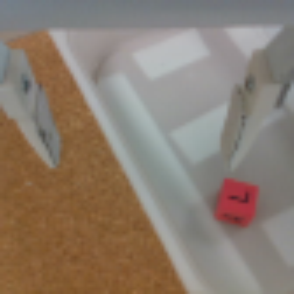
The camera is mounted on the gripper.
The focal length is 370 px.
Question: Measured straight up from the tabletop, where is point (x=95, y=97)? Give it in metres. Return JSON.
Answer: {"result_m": 0.095}

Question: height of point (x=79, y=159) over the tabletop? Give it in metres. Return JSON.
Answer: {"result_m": 0.000}

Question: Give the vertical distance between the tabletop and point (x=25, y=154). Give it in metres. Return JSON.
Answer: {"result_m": 0.000}

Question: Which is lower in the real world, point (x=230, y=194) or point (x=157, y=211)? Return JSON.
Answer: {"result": "point (x=230, y=194)"}

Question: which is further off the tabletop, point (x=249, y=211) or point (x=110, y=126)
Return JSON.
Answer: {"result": "point (x=110, y=126)"}

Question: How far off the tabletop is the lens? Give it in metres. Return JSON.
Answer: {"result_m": 0.391}

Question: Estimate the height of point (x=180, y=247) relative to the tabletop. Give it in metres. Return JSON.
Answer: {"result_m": 0.093}

